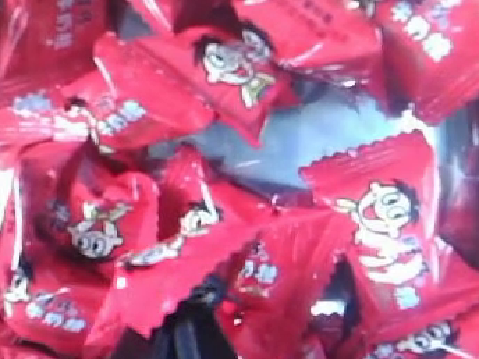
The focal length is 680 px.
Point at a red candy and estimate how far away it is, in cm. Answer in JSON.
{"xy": [411, 280], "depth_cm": 14.5}
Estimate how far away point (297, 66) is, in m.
0.13
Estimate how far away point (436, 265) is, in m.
0.14
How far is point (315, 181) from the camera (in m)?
0.16
